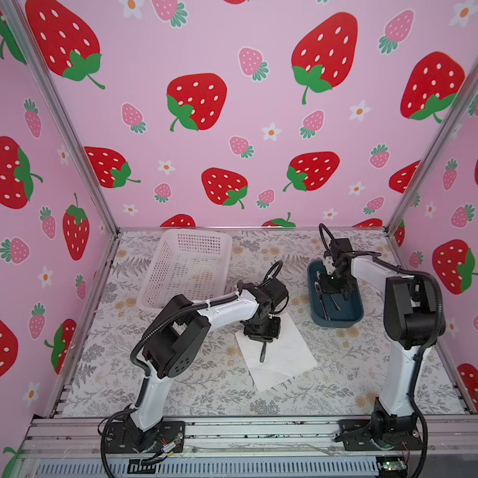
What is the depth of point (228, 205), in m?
1.189
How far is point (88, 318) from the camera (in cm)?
101.8
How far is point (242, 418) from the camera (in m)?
0.784
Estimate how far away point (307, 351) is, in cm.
90.5
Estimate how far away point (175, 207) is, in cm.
120.1
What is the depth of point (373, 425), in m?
0.691
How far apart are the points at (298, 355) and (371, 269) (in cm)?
36.8
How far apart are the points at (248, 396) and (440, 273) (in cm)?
74.8
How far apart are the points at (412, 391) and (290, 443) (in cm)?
33.1
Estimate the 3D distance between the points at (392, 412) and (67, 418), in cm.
82.4
